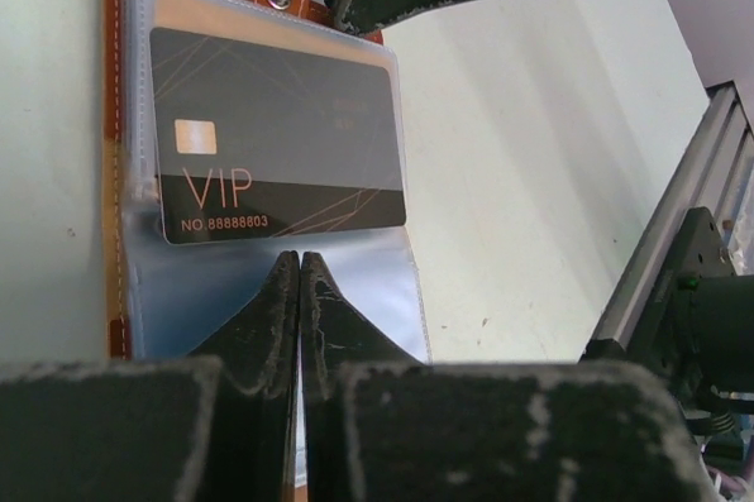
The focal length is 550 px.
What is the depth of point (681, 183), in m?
0.371
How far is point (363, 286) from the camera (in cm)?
16.9
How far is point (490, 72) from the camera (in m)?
0.253
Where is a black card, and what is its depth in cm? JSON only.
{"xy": [275, 123], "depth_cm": 15.1}
